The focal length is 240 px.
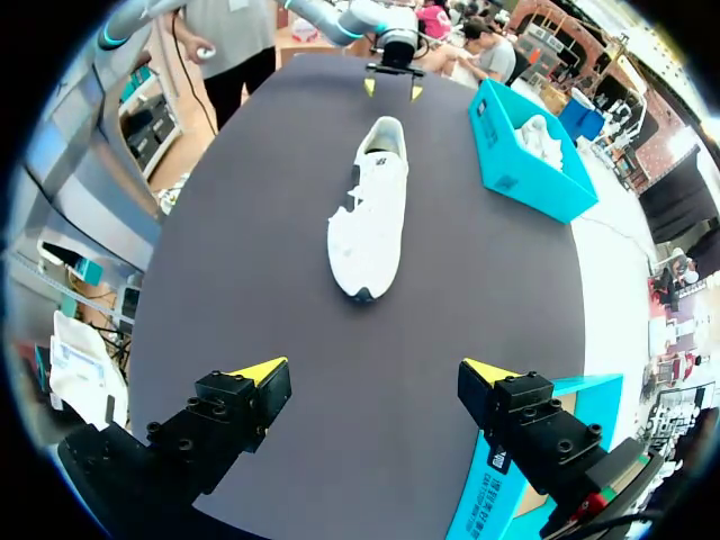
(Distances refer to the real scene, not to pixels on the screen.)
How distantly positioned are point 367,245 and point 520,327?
0.323 metres

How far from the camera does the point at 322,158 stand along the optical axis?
1.365ft

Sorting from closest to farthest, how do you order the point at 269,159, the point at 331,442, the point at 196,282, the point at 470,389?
the point at 470,389, the point at 331,442, the point at 196,282, the point at 269,159

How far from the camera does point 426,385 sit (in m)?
0.325

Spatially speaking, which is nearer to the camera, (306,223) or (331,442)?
(331,442)

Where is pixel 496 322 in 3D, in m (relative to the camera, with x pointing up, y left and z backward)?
(-0.080, -0.212, -0.373)

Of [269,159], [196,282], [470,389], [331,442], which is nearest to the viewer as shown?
[470,389]

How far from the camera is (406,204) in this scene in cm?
41.1

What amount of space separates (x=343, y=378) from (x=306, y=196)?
0.993 ft

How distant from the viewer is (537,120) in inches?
18.59

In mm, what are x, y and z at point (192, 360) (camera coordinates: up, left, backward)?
(-131, 286, -272)

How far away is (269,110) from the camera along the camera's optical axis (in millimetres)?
445

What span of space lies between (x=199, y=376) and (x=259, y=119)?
0.560m

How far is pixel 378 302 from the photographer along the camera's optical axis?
0.351 meters

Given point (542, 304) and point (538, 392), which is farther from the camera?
point (542, 304)

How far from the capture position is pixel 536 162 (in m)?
0.351

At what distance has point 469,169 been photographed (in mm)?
475

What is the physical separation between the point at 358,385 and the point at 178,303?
12.75 inches

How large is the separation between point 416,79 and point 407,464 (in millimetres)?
744

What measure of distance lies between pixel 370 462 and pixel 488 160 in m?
0.631

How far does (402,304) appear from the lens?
0.356 m

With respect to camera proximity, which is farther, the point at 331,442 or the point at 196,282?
the point at 196,282

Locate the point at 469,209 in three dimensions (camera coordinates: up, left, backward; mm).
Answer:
(134, -188, -435)
